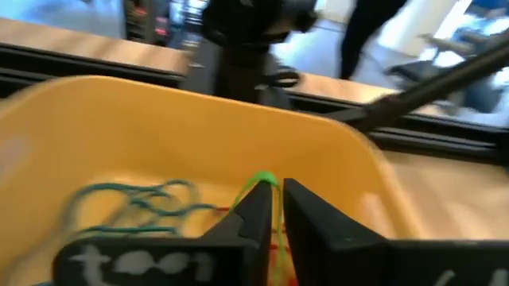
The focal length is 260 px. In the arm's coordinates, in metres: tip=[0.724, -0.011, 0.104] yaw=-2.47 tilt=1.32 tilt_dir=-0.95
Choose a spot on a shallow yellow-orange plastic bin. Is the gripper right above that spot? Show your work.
Shallow yellow-orange plastic bin: pixel (119, 136)
Where the gripper would land: below the picture
Error right in the picture ≈ -0.103 m
Error up in the picture ≈ 0.077 m
Picture right, in the arm's axes = (cos(yaw), sin(yaw)) = (cos(-2.47), sin(-2.47)) = (-0.783, -0.622)
Picture up, in the arm's axes = (-sin(yaw), cos(yaw)) = (0.622, -0.783)
Move = error right × picture right + error up × picture up = -0.103 × (-0.783, -0.622) + 0.077 × (0.622, -0.783) = (0.129, 0.004) m
Goal = tip + move = (0.724, -0.011) + (0.129, 0.004) = (0.853, -0.007) m
Distance to move = √(0.129² + 0.004²) = 0.129 m
Lined up (within 0.02 m)? 0.129 ≥ 0.02, so no
